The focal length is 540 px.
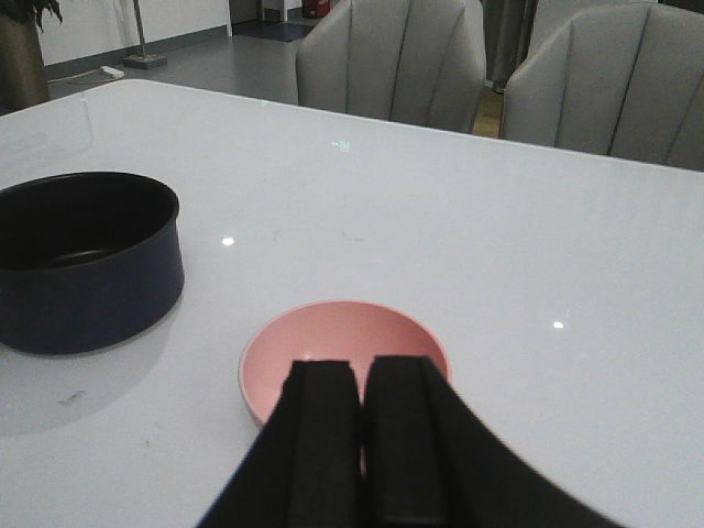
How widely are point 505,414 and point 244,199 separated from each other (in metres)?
0.410

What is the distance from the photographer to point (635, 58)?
1.150m

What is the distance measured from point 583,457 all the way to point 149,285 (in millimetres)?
340

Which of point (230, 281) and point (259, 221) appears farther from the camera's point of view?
point (259, 221)

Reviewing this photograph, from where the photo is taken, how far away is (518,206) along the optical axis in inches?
26.42

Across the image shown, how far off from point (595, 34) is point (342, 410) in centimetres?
127.6

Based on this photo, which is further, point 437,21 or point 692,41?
point 437,21

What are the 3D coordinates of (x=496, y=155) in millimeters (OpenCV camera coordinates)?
(222, -143, 813)

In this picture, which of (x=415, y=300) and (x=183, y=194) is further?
(x=183, y=194)

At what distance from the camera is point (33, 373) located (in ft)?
1.345

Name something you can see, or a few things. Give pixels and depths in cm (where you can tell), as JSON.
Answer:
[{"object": "pink bowl", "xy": [331, 331], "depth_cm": 40.2}, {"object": "pot", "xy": [83, 259]}]

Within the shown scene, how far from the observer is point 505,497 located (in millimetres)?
69

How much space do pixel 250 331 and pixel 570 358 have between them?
0.865 feet

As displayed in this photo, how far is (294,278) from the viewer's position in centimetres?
52.5

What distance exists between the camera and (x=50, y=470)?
13.42 inches

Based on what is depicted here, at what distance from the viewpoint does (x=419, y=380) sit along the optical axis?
0.341 ft

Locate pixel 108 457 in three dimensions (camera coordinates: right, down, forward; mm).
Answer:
(-154, 132, 350)

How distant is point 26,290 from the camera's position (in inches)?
15.02
